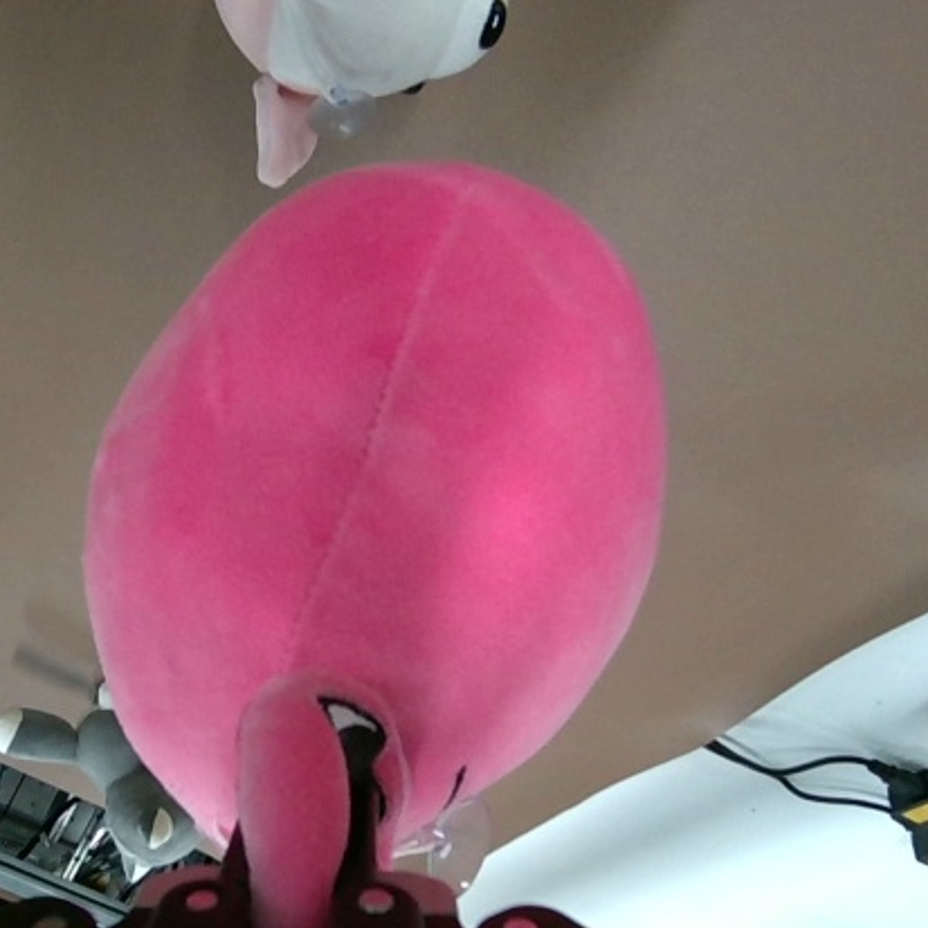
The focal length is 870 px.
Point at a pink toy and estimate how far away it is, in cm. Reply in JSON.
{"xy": [374, 506], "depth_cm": 16.1}
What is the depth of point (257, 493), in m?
0.168
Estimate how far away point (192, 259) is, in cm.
54.8
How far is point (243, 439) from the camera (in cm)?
17.3
